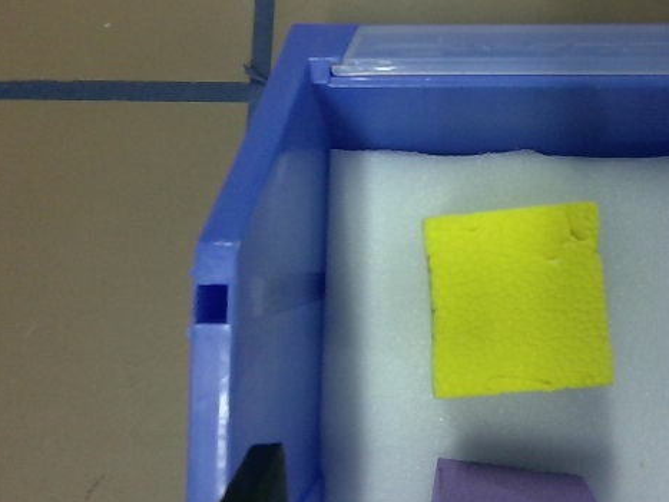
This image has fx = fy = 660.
Is it true that the white foam is anywhere but the right half of the image?
(A) yes
(B) no
B
If a robot wrongly reported which side of the white foam the yellow foam block at pixel (519, 300) is on, what did it report, right or left?
(A) right
(B) left
A
Turned upside down by a half turn, would the image show the yellow foam block at pixel (519, 300) in its right half?
(A) yes
(B) no
B
